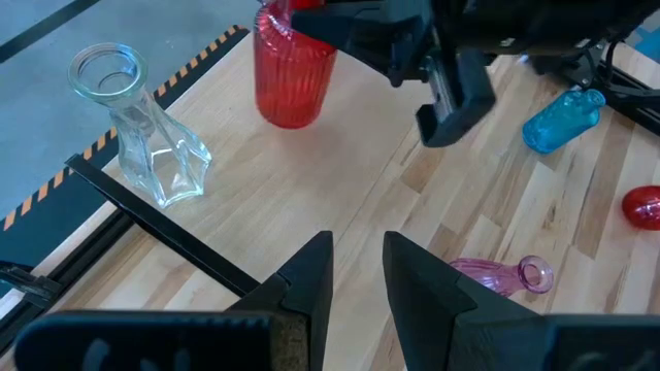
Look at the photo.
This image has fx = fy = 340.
Give the 3D distance separating the surface at 61,332 and the surface at 533,105.
A: 106.1 cm
B: 68.4 cm
C: 44.1 cm
D: 164.7 cm
-> B
Estimate how far from the lens the surface at 251,207 is.
A: 28.3 cm
B: 13.3 cm
-> A
distance the surface at 251,207 and the surface at 471,127
A: 69.9 cm
B: 18.3 cm
C: 136.7 cm
D: 35.7 cm
-> B
Does the surface at 537,136 fall at a range of less than 120 cm from the camera?
A: No
B: Yes
-> B
What distance is the surface at 162,239 from the camera at?
A: 81.8 cm
B: 39.8 cm
-> B
Which sits further from the lens, the surface at 471,127 or the surface at 61,332?
A: the surface at 61,332
B: the surface at 471,127
-> B
how far away is the surface at 361,115 from the camera in this shot
A: 33.5 cm
B: 54.1 cm
C: 87.4 cm
-> A
how far away is the surface at 533,105 from the camera in this shot
A: 40.1 cm
B: 57.9 cm
C: 27.8 cm
D: 19.2 cm
-> B
